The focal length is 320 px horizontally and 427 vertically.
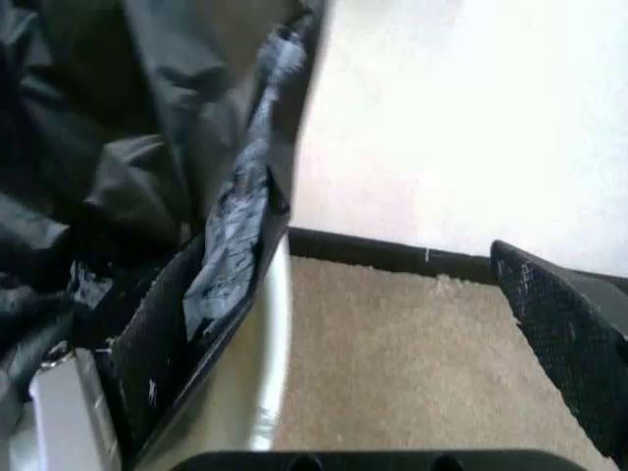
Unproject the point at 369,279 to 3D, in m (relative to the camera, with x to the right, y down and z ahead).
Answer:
(0.106, 0.057, 0.562)

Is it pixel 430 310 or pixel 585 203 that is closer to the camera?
pixel 585 203

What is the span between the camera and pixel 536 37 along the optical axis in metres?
0.298

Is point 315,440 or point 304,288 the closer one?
point 315,440

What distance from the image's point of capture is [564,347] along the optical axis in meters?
0.082

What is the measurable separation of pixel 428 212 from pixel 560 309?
0.401m

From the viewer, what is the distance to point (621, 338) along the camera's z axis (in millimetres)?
68

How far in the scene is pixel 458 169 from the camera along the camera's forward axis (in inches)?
15.98

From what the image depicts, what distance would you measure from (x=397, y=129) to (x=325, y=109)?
0.293ft

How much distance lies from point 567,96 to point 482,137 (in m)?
0.084

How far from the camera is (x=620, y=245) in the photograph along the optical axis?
0.456 metres

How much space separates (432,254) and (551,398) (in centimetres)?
24.6

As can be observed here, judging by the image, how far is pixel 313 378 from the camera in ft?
1.573

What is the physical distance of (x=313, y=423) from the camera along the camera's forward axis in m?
0.450

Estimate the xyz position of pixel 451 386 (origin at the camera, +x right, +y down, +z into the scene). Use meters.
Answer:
(0.222, 0.176, 0.491)

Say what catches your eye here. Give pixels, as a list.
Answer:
- garbage bag (147,147)

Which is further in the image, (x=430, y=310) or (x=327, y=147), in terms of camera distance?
(x=430, y=310)

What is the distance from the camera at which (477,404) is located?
1.579 ft
